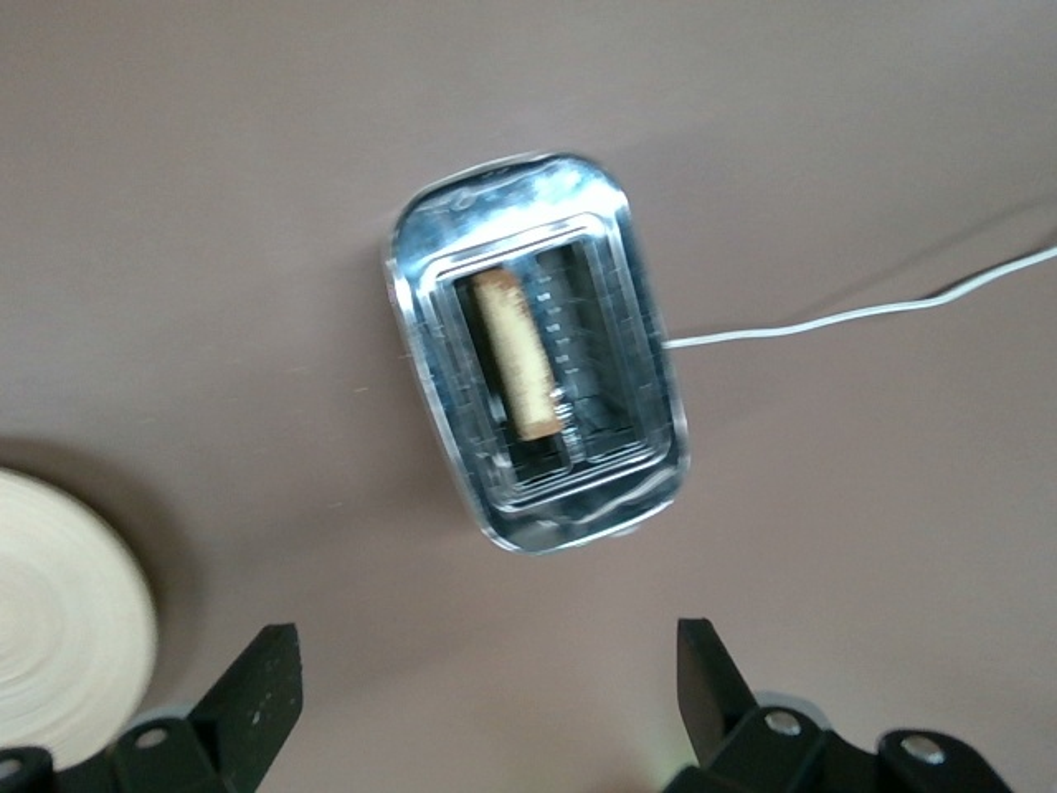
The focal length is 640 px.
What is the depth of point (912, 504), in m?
0.675
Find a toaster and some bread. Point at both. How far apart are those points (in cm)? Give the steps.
Toaster: at (535, 504), depth ≈ 41.9 cm
Bread: at (514, 354), depth ≈ 38.1 cm
Gap in the image plane ≈ 9.7 cm
Depth gap = 41.9 - 38.1 = 3.8 cm
Distance = √(gap in the image plane² + depth gap²) = √(9.7² + 3.8²) = 10.4 cm
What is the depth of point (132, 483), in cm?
55.1
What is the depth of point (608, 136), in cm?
55.2
